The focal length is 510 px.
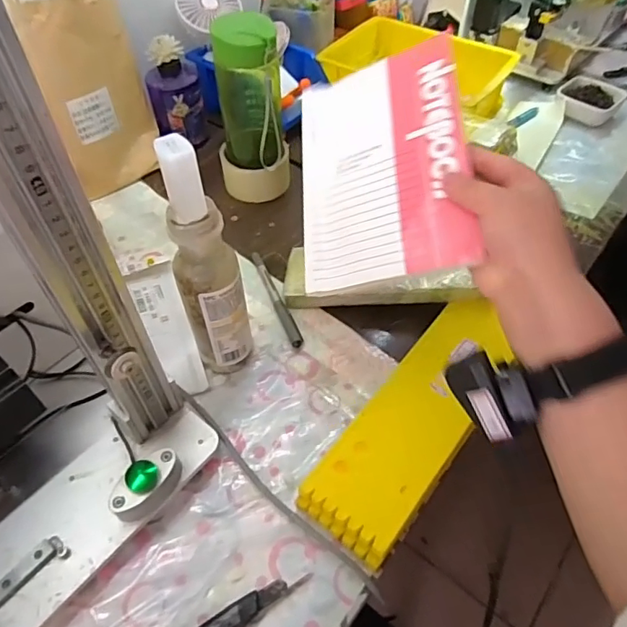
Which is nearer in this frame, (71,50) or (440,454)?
(440,454)

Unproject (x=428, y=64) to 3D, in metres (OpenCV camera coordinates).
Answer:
(0.092, -0.199, 0.411)

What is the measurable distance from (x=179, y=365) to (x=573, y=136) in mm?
617

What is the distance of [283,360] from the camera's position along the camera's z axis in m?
0.50

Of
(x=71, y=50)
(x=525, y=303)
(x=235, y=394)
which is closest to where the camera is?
(x=525, y=303)

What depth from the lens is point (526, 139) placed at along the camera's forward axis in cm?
72.3

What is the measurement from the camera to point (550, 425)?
0.33 metres

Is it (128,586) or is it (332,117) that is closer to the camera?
(128,586)

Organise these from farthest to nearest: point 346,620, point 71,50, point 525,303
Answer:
point 71,50, point 346,620, point 525,303

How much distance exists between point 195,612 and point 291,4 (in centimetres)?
77.6

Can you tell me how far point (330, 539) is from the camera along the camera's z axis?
39.6cm

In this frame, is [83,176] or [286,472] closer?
[286,472]

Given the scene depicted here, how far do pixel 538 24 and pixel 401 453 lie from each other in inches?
26.42

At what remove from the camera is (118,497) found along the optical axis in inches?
14.80

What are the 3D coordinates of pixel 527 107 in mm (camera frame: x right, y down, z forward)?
(316, -303, 756)

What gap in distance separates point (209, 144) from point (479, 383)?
0.56m

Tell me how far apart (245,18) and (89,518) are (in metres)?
0.48

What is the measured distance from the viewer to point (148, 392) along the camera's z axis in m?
0.40

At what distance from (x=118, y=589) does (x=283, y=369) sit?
223 millimetres

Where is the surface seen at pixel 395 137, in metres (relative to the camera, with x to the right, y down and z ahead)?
(0.065, -0.140, 0.409)

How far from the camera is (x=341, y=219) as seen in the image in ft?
1.34

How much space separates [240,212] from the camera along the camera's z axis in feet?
2.09

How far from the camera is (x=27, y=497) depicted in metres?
0.41
